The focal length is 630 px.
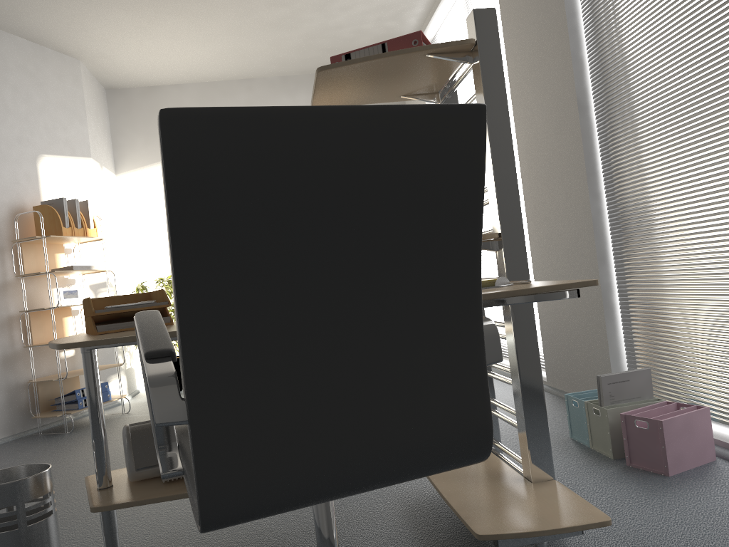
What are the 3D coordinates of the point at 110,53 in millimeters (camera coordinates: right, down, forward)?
(-2165, -1880, 5386)

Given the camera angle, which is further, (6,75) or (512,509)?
(6,75)

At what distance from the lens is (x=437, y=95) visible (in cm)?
236

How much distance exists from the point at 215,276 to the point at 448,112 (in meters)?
0.42

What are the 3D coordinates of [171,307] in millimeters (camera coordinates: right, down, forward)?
(-1803, 317, 5911)

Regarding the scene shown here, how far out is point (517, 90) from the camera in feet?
12.3

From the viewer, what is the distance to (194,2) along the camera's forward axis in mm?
4663

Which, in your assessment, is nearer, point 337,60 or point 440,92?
point 337,60

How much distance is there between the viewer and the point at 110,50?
17.5 ft

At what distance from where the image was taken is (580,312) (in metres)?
3.30

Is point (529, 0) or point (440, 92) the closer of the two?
point (440, 92)

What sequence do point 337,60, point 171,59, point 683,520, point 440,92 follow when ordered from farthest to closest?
point 171,59
point 440,92
point 337,60
point 683,520

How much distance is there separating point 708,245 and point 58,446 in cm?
377

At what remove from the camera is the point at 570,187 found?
10.6 feet

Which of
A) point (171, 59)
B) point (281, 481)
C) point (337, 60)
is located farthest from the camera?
point (171, 59)

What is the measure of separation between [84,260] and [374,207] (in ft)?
16.1

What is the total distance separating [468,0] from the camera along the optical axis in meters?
4.57

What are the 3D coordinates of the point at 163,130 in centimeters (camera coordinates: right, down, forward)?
(-26, -18, 80)

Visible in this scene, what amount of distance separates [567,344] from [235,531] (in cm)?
212

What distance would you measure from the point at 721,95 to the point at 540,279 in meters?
1.69

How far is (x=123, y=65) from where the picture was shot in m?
5.70

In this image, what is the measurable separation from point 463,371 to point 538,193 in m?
2.80

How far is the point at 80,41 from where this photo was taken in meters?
5.09
